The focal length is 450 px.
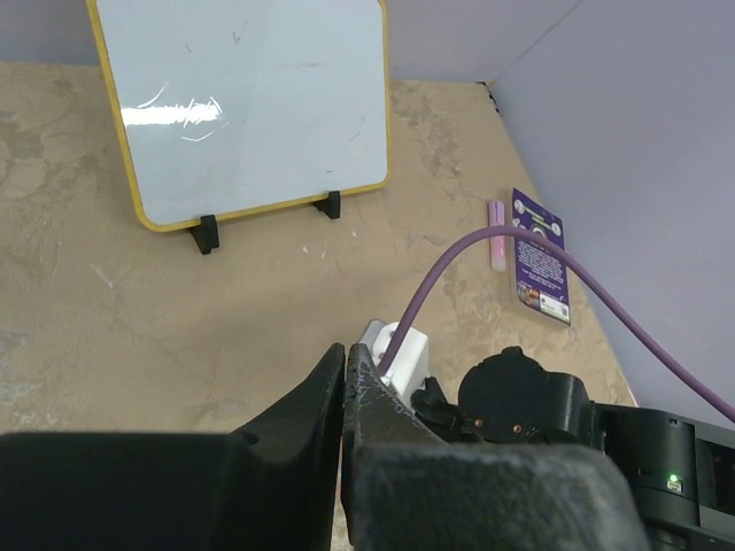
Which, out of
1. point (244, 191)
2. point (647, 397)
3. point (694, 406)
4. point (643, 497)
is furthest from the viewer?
point (647, 397)

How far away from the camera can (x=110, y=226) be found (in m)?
0.393

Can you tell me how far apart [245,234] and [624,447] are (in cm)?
37.5

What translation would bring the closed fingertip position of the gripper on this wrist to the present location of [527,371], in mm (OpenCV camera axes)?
(105, 33, 131)

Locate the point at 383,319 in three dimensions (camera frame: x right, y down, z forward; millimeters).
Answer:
(11, 47, 519)

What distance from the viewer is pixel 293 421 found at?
8.2 cm

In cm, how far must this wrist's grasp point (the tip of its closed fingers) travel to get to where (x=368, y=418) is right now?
6.5

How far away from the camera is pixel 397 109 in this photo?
66.0 cm

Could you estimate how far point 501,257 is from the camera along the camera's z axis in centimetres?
65.6

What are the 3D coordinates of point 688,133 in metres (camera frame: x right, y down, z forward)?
(0.457, -0.212, 0.641)

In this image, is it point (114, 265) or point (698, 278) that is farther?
point (698, 278)

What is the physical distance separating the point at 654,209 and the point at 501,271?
0.275 metres

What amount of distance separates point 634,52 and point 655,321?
426 mm

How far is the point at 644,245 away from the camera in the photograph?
2.358ft

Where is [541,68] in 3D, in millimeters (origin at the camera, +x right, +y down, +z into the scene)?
(297, -373, 782)

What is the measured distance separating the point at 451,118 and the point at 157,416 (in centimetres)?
60.2

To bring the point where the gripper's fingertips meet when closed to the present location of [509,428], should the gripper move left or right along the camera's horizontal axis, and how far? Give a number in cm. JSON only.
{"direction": "right", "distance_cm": 8.8}

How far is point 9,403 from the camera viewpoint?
317 mm

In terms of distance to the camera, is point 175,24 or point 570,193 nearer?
point 175,24

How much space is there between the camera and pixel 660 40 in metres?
0.641

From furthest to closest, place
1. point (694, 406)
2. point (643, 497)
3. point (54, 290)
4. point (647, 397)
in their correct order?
point (647, 397), point (694, 406), point (54, 290), point (643, 497)

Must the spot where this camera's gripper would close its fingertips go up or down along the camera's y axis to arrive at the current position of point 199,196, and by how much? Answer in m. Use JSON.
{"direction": "up", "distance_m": 0.100}

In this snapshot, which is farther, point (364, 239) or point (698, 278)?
point (698, 278)

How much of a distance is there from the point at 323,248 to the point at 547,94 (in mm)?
543

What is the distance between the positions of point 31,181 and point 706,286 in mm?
849

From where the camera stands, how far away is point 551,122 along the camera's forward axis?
31.07 inches

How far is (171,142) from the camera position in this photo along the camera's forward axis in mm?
378
